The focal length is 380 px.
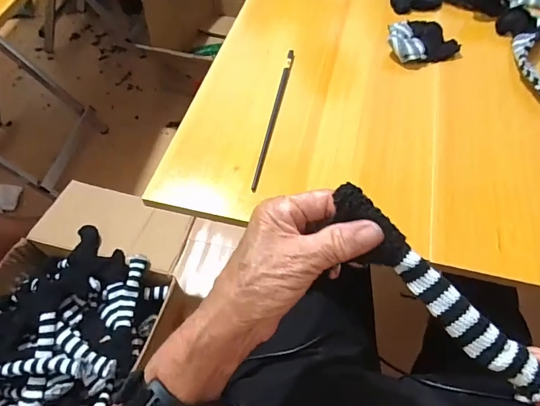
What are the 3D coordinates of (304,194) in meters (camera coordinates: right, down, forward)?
(0.024, -0.006, 0.266)

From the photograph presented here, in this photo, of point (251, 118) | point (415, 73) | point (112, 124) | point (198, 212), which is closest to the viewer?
point (198, 212)

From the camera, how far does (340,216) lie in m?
0.26

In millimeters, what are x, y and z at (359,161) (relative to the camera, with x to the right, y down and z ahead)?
(102, -48, 438)

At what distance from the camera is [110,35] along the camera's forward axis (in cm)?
144.6

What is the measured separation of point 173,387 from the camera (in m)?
0.24

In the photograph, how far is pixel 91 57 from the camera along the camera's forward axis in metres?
1.43

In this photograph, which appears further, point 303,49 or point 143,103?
point 143,103

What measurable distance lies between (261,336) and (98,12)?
1543 millimetres

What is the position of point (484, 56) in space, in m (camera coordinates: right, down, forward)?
(0.300, -0.205, 0.539)

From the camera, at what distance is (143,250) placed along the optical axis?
2.183ft

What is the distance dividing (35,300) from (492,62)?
76.1 centimetres

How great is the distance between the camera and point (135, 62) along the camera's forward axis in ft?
4.52

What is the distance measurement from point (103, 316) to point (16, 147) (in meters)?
0.92

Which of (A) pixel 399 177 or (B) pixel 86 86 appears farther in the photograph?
(B) pixel 86 86

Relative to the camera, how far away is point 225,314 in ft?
0.77

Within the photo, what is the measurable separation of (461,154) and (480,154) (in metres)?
0.02

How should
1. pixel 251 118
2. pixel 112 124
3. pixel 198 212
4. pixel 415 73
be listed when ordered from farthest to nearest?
pixel 112 124
pixel 415 73
pixel 251 118
pixel 198 212

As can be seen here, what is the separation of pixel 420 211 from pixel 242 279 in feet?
0.79

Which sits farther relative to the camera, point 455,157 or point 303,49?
point 303,49

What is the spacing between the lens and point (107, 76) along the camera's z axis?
1.33 m

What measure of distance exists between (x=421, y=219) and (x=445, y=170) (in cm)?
7.5

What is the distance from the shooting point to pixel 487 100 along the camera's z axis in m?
0.49
